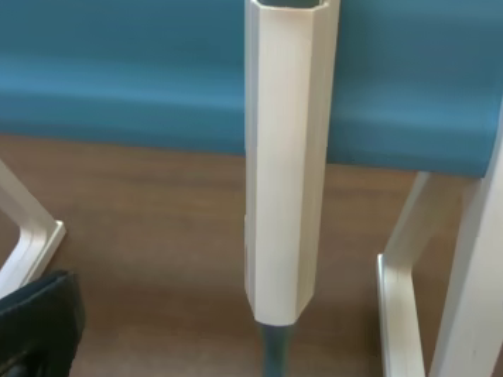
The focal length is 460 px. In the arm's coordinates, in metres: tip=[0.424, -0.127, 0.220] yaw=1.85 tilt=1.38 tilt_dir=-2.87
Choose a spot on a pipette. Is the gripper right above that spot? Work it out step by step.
Pipette: at (293, 117)
Spot straight below the gripper: below the picture
Error right in the picture ~ -0.002 m
Error up in the picture ~ 0.050 m
Picture right, in the arm's axes = (cos(yaw), sin(yaw)) = (cos(1.85), sin(1.85)) = (-0.276, 0.961)
Picture up, in the arm's axes = (-sin(yaw), cos(yaw)) = (-0.961, -0.276)
Move = error right * picture right + error up * picture up = -0.002 * (-0.276, 0.961) + 0.050 * (-0.961, -0.276) = (-0.047, -0.016) m
Goal = tip + move = (0.424, -0.127) + (-0.047, -0.016) = (0.377, -0.143) m
Length of the move = sqrt((-0.047)**2 + (-0.016)**2) = 0.050 m
Lined up (within 0.02 m)? 0.050 >= 0.02, so no
